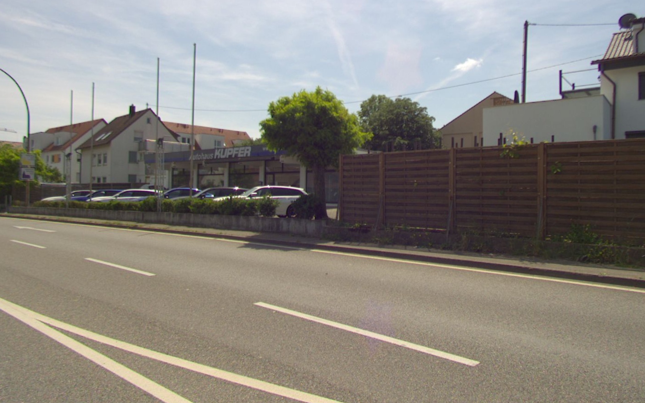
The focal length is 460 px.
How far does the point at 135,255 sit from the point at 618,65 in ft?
66.3

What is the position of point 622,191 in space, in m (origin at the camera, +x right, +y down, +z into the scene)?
(5.26, -0.17, 7.90)

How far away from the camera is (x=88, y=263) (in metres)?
9.58

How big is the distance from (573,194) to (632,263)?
5.00ft

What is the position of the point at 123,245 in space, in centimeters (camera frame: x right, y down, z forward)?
(-542, 115, 1278)

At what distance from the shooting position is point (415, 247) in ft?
33.2

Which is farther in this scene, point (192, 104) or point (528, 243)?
point (192, 104)

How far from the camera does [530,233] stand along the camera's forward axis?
8.91 m

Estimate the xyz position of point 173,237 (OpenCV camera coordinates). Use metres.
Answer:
(-4.75, 1.10, 14.90)

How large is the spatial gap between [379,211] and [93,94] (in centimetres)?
2101

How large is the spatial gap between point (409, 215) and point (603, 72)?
15.0 m

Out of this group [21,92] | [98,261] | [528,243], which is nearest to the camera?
[528,243]

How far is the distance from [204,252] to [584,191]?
8.06m

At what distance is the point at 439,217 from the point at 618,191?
3.47 metres

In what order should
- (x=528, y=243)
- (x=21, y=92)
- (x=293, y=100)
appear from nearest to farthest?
(x=528, y=243) → (x=293, y=100) → (x=21, y=92)

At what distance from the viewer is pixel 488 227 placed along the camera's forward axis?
943 centimetres

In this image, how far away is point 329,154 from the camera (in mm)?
13474

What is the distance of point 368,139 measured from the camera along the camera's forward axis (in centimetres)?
1372

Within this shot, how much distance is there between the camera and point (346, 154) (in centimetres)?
1372

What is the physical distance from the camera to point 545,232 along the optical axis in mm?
8585

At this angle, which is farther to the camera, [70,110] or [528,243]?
[70,110]

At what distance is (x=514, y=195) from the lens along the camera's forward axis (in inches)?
358

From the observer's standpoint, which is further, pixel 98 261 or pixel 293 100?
pixel 293 100
